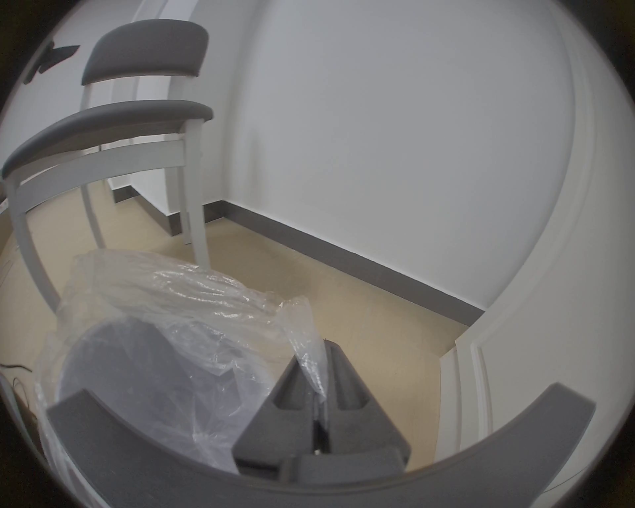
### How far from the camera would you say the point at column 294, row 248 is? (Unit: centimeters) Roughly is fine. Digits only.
70

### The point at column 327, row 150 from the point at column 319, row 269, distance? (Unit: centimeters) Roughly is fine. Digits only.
41

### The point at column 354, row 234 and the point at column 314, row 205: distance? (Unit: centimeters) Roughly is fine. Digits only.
17

